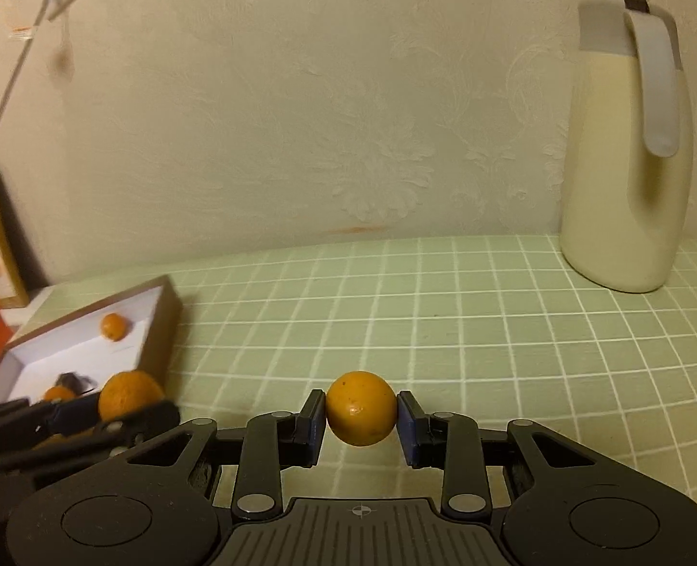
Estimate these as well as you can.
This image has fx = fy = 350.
> What's the depth of the smoother orange fruit at column 359, row 409 in this frame (centimetres)?
About 12.3 centimetres.
> Where along the depth axis is pixel column 490, row 356, counting from the camera (centimetres)?
About 24.8 centimetres.
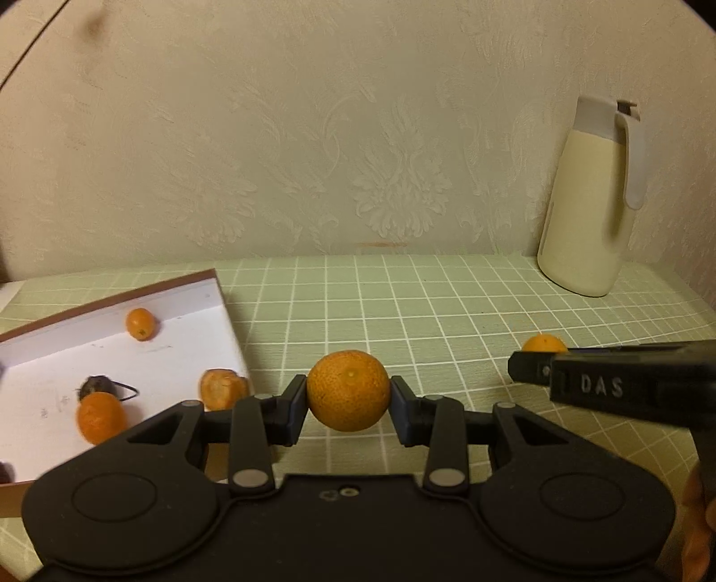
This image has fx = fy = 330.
> What's the depth of the small dimpled orange citrus fruit at column 349, row 390 in this frame (centimetres)?
About 13.0 centimetres.
> Where along the depth axis is pixel column 543, row 410, counting from the camera (centimetres)?
About 23.1 centimetres.
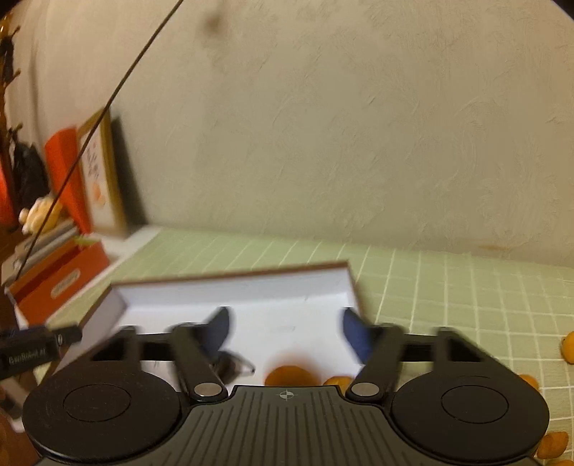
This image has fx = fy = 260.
> What's the depth of the box at column 250, row 286 in this frame (centimetres)?
About 30.8 centimetres.
> Where along the depth axis is the tablecloth at column 448, row 286, counting from the camera (centimetres)?
About 27.8 centimetres.
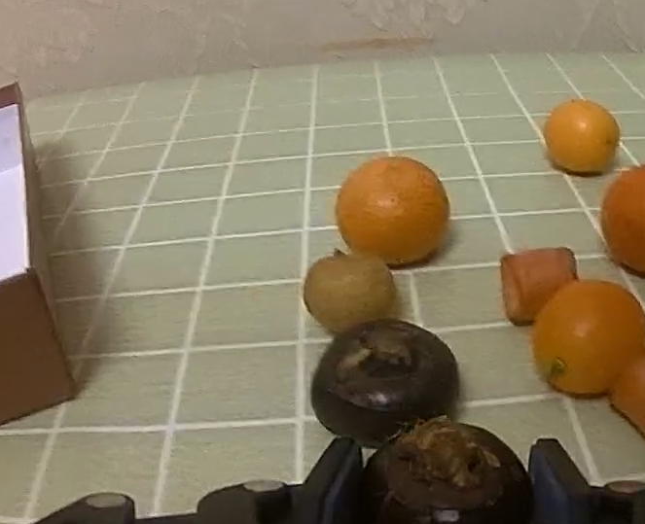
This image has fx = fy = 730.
> What's the depth of the green checked tablecloth at column 195, row 170 in this frame (centimetres)?
About 34.3 centimetres.
> Where along the depth axis is the small kumquat at column 581, row 136, counting from the camera (centimetres)?
About 29.1 centimetres.
